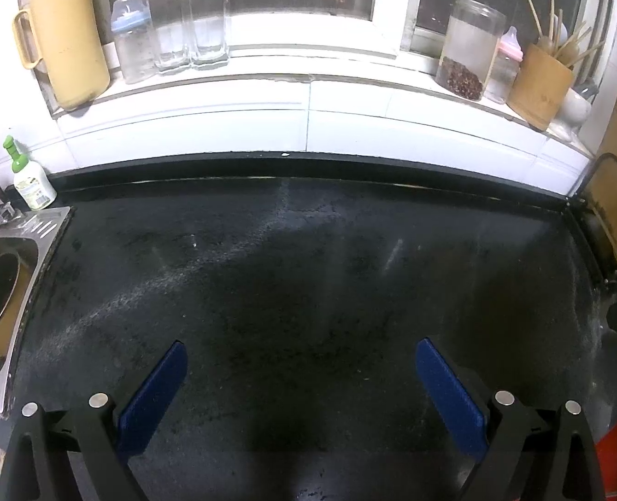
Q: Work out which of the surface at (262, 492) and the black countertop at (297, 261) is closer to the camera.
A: surface at (262, 492)
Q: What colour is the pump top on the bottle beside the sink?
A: The pump top is green.
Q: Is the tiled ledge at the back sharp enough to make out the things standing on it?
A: Yes, reasonably clear.
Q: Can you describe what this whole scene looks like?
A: A bare, dark countertop with scuffs and streaks fills most of the view, with part of a metal sink at the left edge. Behind it, a white tiled ledge below a window holds a pitcher, bottles, glass containers and a holder full of thin sticks. Two gripper fingers reach in from the bottom of the photo.
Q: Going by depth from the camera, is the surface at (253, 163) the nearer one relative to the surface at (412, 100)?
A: nope
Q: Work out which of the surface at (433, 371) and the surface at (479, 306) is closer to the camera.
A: surface at (433, 371)
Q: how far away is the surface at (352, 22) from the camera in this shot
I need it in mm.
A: 322
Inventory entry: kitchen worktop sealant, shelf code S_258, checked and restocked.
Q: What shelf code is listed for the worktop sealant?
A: The shelf code listed is S_258.
